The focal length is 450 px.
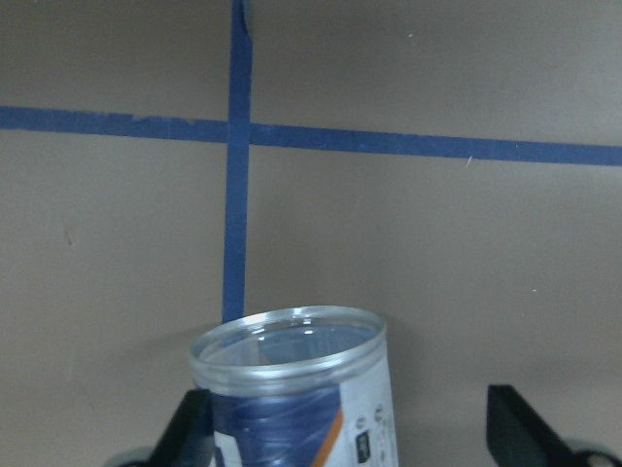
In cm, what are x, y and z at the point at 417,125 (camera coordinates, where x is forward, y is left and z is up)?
(21.5, -5.0, 5.2)

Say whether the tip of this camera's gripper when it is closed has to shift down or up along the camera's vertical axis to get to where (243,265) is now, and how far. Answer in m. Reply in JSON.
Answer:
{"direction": "up", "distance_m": 0.044}

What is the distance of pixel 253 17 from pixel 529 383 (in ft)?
0.730

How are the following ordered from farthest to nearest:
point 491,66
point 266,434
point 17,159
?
point 491,66
point 17,159
point 266,434

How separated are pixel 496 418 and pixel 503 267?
4.02 inches

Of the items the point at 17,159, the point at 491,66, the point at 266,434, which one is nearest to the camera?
the point at 266,434

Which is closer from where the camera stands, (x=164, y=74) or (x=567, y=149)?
(x=164, y=74)

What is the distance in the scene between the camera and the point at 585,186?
0.226 m

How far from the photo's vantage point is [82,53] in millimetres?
196

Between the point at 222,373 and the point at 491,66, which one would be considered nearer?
the point at 222,373

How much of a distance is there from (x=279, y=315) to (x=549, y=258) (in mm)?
138

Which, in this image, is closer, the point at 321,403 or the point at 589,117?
the point at 321,403

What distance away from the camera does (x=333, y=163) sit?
0.211 metres

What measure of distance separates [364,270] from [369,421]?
0.068 metres

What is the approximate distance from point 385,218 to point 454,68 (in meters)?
0.079

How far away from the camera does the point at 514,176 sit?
222mm

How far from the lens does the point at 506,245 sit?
8.79 inches

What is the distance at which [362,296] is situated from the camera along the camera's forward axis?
0.217 metres

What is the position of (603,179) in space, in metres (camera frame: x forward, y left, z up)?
(0.227, -0.147, 0.028)

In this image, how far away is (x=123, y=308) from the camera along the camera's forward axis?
20.5 cm

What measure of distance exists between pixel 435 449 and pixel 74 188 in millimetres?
212

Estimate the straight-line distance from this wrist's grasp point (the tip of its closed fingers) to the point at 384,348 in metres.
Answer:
0.055

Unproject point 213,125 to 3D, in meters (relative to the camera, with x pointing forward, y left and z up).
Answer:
(0.204, 0.045, 0.050)

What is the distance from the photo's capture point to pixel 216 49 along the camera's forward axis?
20.2cm

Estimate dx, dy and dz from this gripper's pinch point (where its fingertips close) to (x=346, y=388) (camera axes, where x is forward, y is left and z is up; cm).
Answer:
(1.2, -0.1, -0.1)

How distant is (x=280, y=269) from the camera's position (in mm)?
212

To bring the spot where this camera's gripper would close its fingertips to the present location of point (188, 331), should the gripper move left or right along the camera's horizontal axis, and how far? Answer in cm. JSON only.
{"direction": "left", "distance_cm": 7.0}
